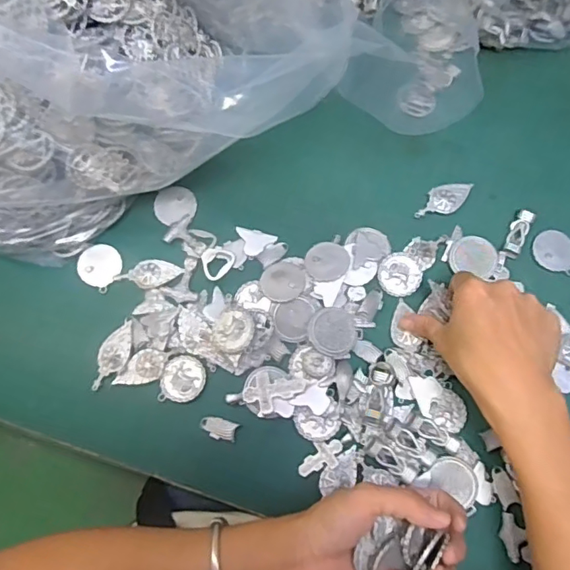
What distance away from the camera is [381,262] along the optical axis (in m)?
0.450

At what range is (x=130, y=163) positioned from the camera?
1.346 feet

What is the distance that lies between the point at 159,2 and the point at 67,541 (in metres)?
0.413

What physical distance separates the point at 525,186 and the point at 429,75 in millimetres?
138

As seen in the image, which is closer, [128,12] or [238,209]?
[128,12]

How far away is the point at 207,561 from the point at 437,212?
0.332 metres

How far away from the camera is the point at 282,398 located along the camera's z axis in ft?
1.356

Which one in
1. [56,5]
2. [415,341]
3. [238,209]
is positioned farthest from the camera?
[238,209]

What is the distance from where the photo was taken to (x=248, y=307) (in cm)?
44.0

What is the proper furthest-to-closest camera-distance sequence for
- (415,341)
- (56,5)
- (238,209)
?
1. (238,209)
2. (415,341)
3. (56,5)

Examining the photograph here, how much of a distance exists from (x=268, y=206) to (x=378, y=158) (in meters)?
0.110

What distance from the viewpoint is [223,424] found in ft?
1.377

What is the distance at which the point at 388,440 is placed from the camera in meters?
0.411

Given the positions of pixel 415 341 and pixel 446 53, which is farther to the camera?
pixel 446 53

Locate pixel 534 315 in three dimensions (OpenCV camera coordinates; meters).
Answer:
(0.172, 0.021, 0.361)

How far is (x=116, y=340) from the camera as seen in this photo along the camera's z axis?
0.434 metres

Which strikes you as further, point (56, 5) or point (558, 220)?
point (558, 220)

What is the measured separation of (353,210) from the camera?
47.0cm

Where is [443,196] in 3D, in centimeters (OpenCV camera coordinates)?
(14.2, -8.0, 46.9)

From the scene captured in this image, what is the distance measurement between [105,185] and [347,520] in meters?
0.300

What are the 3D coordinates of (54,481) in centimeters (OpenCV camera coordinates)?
(-47.1, 40.1, 106.9)

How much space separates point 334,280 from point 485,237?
0.140 metres

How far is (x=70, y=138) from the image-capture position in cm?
38.7
